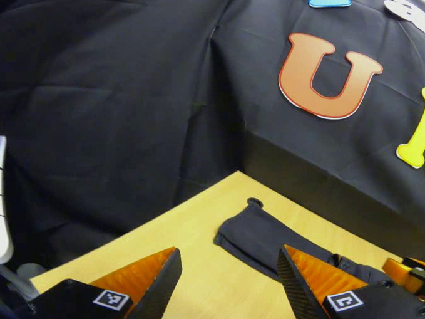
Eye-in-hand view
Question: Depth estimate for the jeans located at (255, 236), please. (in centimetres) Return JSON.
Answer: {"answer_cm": 44.1}

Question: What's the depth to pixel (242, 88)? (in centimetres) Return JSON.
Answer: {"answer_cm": 63.6}

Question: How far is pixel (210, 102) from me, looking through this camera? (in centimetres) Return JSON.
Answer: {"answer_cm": 71.4}

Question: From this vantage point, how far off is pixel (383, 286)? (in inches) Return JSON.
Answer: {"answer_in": 2.0}

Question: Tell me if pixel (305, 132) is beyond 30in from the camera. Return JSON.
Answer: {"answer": false}

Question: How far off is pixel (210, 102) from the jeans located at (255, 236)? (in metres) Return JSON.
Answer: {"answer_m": 0.537}

